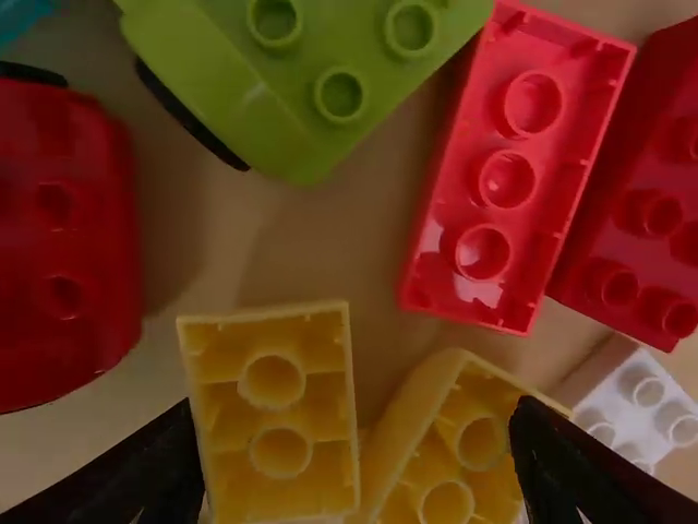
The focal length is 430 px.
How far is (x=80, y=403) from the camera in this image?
106mm

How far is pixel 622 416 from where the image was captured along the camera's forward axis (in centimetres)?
11.3

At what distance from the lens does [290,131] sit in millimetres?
72

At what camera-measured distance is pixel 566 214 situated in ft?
0.302

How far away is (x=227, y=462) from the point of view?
8.2 cm

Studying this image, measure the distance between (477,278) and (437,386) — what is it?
0.086 feet

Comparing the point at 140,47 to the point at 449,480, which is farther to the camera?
the point at 449,480

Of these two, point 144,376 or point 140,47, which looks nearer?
point 140,47

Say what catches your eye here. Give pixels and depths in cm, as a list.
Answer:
- green block (317, 88): 7.3 cm
- white block (633, 399): 11.1 cm
- dark red block (644, 218): 8.6 cm
- red upturned block (513, 176): 9.5 cm

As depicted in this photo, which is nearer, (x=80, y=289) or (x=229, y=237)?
(x=80, y=289)

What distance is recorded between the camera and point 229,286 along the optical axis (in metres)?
0.103

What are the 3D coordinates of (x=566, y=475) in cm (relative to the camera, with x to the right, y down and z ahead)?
(3.5, 3.5, 7.0)

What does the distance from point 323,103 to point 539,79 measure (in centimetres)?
4.7

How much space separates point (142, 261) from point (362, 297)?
5.3 cm

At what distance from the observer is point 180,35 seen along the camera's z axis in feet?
0.211

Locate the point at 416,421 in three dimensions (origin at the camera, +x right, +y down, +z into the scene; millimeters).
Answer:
(13, 36, 97)

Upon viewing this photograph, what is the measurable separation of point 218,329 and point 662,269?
0.093 meters

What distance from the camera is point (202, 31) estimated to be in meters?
0.064
